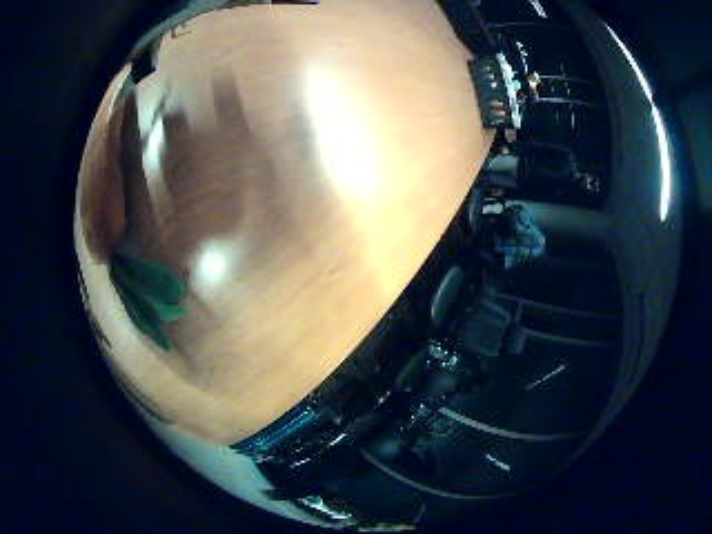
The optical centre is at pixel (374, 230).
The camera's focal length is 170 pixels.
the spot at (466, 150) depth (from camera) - 42 cm.
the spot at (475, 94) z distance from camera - 52 cm.
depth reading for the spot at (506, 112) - 49 cm.
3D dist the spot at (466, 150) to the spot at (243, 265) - 55 cm.
